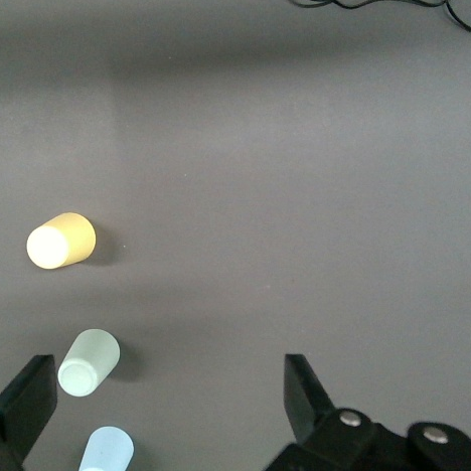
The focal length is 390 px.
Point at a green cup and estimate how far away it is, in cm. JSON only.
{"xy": [89, 362], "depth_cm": 52.5}
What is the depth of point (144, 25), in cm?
53.6
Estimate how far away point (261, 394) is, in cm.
60.4
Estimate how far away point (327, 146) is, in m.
0.54
